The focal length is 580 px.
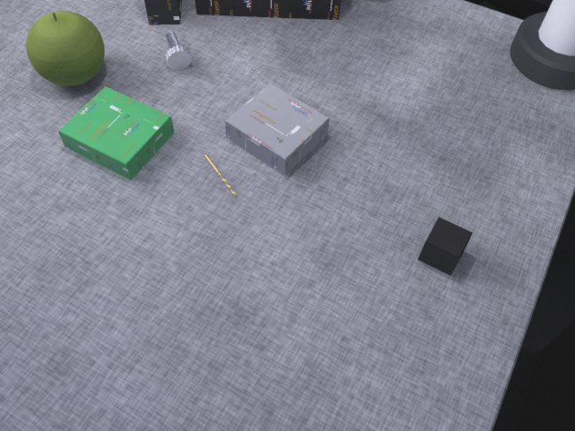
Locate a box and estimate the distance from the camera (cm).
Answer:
(277, 128), 59.3 cm

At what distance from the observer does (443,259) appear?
0.521 meters

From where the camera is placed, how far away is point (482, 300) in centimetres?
52.3

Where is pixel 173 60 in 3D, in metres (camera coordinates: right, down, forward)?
(-0.131, -0.179, 0.662)

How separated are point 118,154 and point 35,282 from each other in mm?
144

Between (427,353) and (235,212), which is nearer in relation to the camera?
(427,353)

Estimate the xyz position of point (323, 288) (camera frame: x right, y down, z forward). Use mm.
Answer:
(33, 66, 524)

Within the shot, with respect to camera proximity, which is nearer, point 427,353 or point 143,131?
point 427,353

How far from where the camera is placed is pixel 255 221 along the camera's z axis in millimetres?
562

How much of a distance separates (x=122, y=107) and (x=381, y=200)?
28.6 cm

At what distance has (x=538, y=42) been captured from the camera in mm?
669

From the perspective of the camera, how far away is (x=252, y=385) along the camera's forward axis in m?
0.473

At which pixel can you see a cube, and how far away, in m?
(444, 246), 0.514 m

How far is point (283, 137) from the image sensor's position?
1.924 ft

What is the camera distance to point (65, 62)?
60.5 centimetres

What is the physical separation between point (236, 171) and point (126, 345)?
0.206 metres

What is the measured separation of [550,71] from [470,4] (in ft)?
0.542

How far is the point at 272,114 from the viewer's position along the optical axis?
603 millimetres
